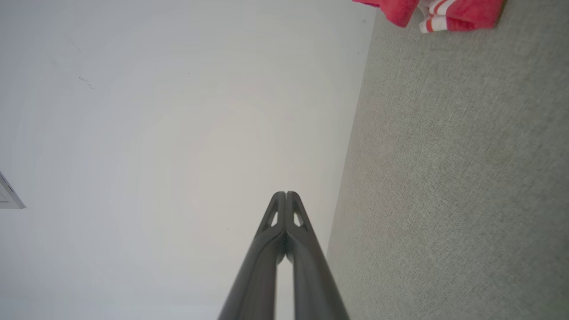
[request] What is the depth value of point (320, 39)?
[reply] Looks like 18.3 inches.
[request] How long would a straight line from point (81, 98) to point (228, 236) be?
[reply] Estimated: 19.0 inches.
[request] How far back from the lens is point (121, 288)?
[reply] Looks like 27.2 inches.
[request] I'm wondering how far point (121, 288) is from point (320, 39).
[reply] Close to 36.8 inches.
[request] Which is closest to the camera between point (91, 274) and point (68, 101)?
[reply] It looks like point (68, 101) is nearer.
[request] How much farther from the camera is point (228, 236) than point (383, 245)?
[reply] 15.3 inches.
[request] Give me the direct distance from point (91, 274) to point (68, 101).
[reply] That's roughly 21.4 inches.
